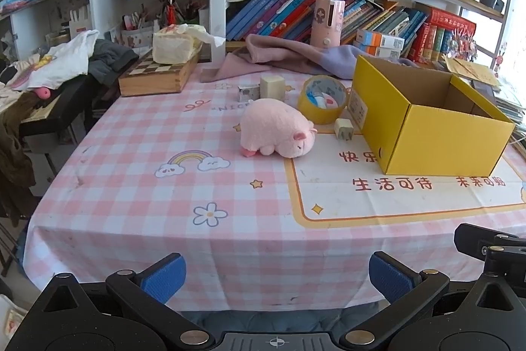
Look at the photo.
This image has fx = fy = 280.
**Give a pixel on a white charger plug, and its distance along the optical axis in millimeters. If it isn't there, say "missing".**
344,130, 452 millimetres

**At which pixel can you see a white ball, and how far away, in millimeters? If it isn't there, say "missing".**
missing

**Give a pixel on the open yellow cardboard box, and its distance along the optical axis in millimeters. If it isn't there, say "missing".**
429,130, 346 millimetres

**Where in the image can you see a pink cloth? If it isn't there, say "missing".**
278,56

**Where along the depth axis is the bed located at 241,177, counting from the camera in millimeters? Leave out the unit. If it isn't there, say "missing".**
missing

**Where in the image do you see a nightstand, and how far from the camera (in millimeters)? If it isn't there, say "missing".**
missing

